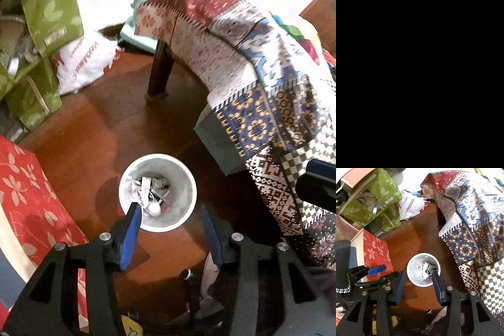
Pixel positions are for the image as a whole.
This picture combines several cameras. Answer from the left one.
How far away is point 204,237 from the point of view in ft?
1.819

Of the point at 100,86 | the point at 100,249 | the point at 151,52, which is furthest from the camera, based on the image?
the point at 151,52

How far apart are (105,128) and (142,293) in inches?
25.79

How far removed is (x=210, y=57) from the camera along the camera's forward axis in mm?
258

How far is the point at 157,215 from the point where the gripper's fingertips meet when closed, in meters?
0.395

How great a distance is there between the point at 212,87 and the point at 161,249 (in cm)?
52.3

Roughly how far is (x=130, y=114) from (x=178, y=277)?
66.3 centimetres

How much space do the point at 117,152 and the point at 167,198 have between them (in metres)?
0.241

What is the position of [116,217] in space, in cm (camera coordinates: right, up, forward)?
(-17.5, -16.9, 50.7)

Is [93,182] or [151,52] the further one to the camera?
[151,52]

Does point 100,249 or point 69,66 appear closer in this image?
point 100,249

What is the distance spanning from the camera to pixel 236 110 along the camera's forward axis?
24.3cm

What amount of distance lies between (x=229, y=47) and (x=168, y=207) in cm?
46.7

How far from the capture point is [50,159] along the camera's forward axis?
0.490 m

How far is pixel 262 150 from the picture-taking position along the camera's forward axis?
27.6 cm

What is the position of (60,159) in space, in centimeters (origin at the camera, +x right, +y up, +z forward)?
(-40.4, 3.2, 50.0)

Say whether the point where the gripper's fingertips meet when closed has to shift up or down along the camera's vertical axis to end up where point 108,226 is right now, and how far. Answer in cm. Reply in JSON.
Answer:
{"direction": "down", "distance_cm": 16.7}

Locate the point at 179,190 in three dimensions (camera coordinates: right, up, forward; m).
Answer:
(0.034, -0.065, 0.460)

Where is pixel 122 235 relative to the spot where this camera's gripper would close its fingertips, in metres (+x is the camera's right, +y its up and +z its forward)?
(-0.028, -0.004, -0.052)

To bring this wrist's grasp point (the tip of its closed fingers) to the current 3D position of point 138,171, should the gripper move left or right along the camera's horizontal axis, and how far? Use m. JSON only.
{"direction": "left", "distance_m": 0.086}

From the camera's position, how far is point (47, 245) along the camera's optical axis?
0.235 metres

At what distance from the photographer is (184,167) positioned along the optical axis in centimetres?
38.5

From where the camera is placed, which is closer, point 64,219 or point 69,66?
point 64,219

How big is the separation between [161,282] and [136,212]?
1.831 feet

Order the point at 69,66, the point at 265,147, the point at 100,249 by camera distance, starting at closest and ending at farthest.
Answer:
the point at 100,249 → the point at 265,147 → the point at 69,66

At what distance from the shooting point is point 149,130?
1.942 feet

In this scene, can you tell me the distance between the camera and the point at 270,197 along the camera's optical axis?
0.298 m
